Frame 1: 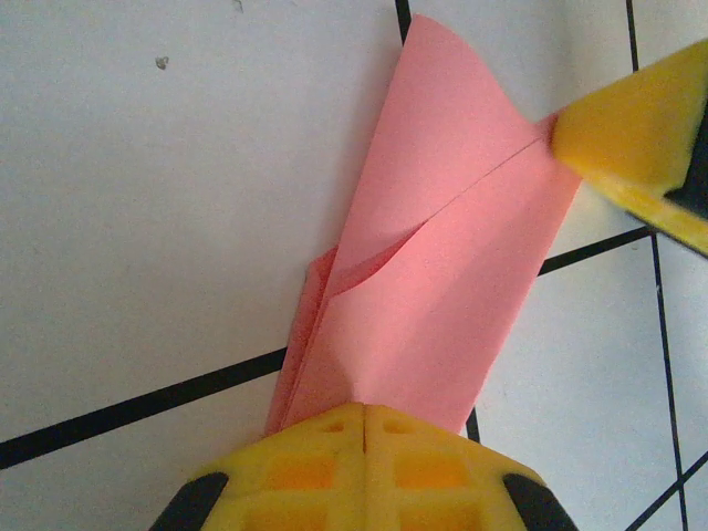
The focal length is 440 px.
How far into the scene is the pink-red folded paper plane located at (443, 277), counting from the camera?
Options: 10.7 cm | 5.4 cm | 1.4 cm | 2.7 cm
10.7 cm
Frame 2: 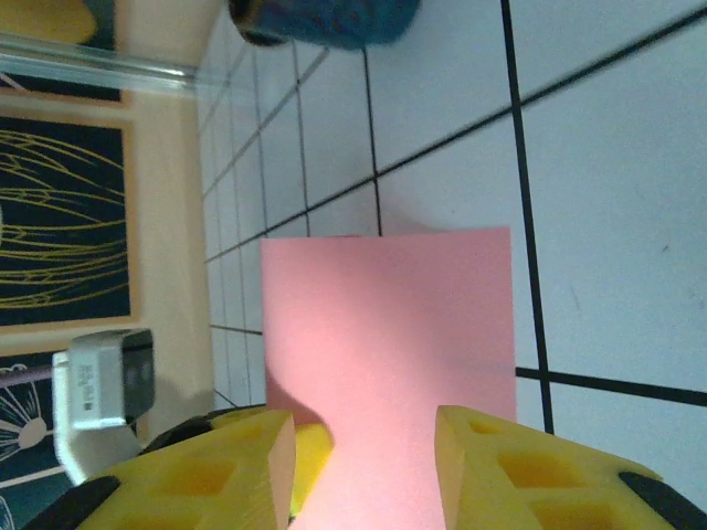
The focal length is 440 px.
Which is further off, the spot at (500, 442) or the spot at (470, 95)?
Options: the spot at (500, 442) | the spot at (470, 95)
the spot at (470, 95)
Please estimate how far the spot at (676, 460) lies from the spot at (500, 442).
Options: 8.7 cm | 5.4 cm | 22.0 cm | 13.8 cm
8.7 cm
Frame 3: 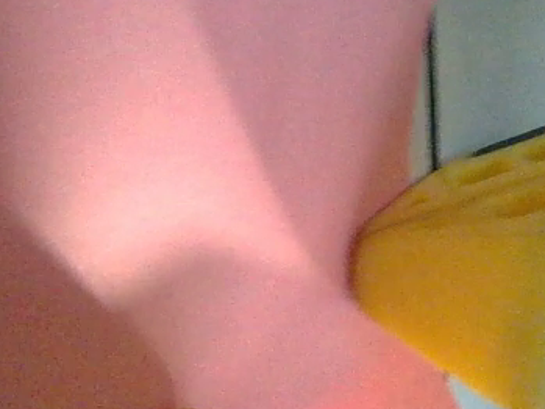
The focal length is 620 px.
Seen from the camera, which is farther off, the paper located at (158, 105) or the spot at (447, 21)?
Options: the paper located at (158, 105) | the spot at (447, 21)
the spot at (447, 21)
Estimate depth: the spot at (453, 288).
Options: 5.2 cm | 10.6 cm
10.6 cm
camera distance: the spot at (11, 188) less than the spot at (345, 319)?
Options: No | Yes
Yes
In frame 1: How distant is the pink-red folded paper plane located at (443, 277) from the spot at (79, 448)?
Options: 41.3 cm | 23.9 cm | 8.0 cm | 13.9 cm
8.0 cm
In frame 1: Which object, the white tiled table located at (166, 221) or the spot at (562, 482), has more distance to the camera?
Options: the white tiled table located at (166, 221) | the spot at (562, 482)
the spot at (562, 482)
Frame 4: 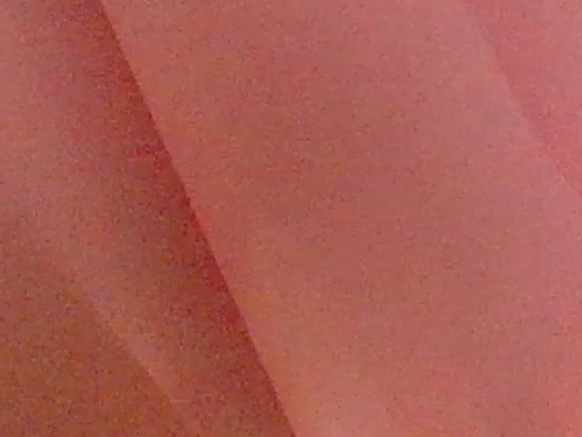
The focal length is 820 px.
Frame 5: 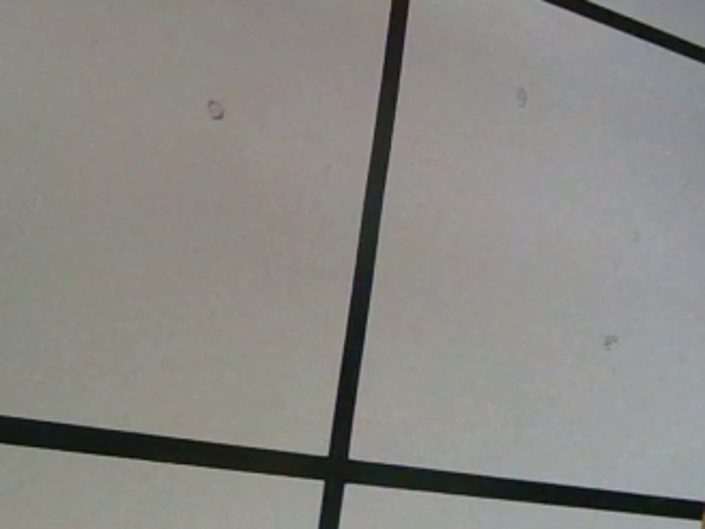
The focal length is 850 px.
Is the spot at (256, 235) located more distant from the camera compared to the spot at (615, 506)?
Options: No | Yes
No
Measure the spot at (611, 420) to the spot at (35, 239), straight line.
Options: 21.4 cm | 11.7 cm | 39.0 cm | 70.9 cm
11.7 cm
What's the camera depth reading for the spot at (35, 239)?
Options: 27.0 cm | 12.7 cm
12.7 cm
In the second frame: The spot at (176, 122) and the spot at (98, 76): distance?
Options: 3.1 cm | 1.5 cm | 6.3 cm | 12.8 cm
12.8 cm
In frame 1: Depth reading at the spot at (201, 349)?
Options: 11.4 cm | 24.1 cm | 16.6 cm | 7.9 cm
7.9 cm
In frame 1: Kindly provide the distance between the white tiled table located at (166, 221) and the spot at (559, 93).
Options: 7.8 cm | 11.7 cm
11.7 cm
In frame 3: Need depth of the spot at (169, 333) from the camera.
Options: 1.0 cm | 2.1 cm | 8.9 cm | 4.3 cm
8.9 cm
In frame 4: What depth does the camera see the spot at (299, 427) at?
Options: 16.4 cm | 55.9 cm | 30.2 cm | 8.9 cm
8.9 cm
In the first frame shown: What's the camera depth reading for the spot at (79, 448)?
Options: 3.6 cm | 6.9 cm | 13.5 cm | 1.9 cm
6.9 cm
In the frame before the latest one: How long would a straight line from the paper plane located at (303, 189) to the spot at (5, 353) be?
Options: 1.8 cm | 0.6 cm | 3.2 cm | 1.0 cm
3.2 cm
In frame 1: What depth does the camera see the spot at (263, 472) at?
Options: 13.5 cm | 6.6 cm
6.6 cm
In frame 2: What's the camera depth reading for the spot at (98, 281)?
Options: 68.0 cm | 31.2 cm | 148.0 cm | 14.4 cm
68.0 cm
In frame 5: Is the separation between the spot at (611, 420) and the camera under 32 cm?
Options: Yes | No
Yes
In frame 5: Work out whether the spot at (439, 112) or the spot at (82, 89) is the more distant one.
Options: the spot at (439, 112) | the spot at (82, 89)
the spot at (439, 112)
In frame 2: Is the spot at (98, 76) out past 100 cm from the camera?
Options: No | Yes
No
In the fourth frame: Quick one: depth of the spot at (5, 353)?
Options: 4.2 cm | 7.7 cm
7.7 cm
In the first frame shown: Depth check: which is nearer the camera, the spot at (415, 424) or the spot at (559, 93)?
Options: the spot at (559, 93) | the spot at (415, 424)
the spot at (415, 424)
